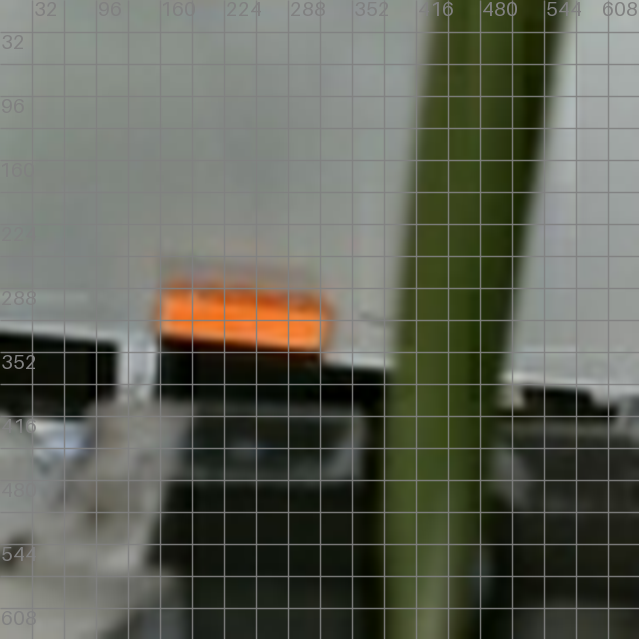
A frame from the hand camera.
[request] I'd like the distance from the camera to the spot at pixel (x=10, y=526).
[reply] 0.47 metres.
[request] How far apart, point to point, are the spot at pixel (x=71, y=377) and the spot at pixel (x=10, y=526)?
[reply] 0.20 metres.
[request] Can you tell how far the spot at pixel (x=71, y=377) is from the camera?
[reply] 0.66 metres.
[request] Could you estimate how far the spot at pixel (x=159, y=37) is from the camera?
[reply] 0.34 metres.
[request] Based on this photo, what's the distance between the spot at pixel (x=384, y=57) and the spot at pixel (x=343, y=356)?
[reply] 0.11 metres.
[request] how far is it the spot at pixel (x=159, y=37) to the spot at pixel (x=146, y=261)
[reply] 0.08 metres.
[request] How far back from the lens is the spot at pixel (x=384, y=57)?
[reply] 0.34 metres.
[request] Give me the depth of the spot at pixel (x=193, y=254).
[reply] 0.37 metres.
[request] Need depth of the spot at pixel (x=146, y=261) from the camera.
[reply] 0.37 metres.
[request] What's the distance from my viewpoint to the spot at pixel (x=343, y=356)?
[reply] 0.38 metres.
